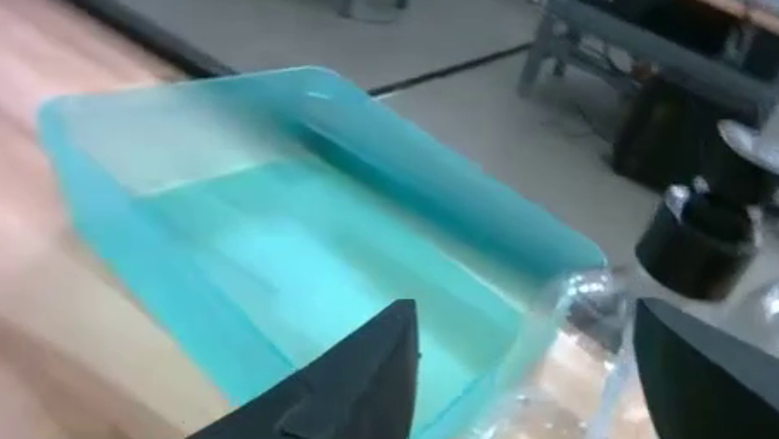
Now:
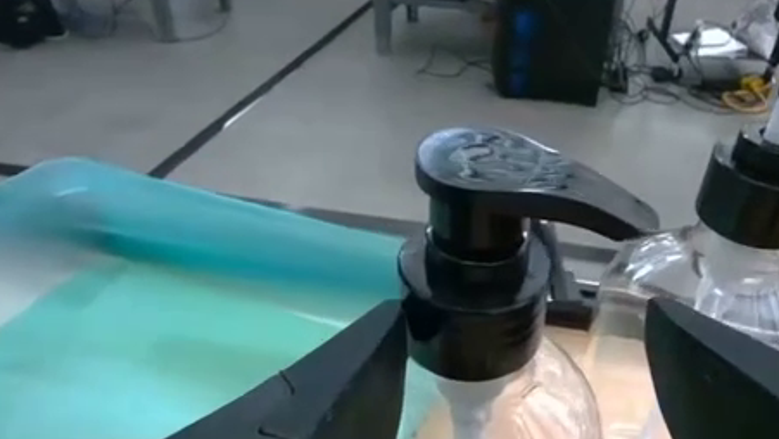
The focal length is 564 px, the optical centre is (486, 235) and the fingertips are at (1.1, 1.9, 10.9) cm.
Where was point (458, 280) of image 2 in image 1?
[694, 216]
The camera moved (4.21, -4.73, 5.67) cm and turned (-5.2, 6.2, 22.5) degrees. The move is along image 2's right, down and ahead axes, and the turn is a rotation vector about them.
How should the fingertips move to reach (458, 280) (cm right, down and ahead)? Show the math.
Match in image 1: (694, 216)
Lens distortion: small
With the camera's turn undone = (694, 216) rotated by (5.2, -6.2, -22.5) degrees = (599, 102)
Disparity in y = 102 - 280 = -178 px
Pixels from centre = 102 - 235 = -133 px
Depth = (focal length * move down - pixels from centre * move ahead) / disparity = (564 * (-4.73) - (-133) * 5.67) / (-178) = (-2667.72 - (-754.11)) / (-178) = -1913.61 / (-178) = 10.8 cm
Right of the camera = (x - centre x) * depth / focal length = (458 - 486) * 10.8 / 564 = -0.5 cm
Down from the camera = (y - centre y) * depth / focal length = (280 - 235) * 10.8 / 564 = 0.9 cm
From the fingertips = (right, down, depth) - fingertips = (-0.5, 0.9, 10.8) - (1.1, 1.9, 10.9) = (-1.6, -1.0, -0.1) cm
Would the fingertips close on that exact spot? yes
